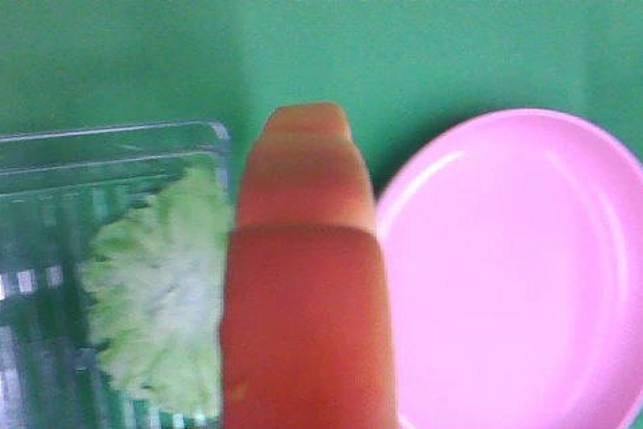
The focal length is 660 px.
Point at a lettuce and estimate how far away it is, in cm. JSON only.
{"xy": [154, 272], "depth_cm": 31.1}
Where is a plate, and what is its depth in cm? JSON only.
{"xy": [525, 229], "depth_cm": 37.7}
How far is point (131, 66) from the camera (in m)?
0.302
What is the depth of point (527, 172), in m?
0.372
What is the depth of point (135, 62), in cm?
30.2
